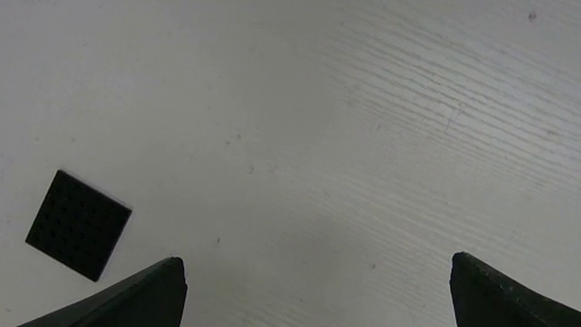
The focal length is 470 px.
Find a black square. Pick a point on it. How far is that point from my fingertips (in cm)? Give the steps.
Where the fingertips would meet: pixel (317, 267), depth ≈ 14.9 cm
Black square: pixel (79, 224), depth ≈ 26.6 cm
Ahead = object depth − fingertip depth = 26.6 − 14.9 = 11.7 cm
Right of the fingertips ≈ -14.0 cm
Down from the fingertips ≈ -0.9 cm
Straight-line distance = √(ahead² + right² + down²) = √(11.7² + (-14.0)² + (-0.9)²) = 18.3 cm
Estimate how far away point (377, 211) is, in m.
0.254
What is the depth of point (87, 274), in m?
0.269
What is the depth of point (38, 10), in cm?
25.4
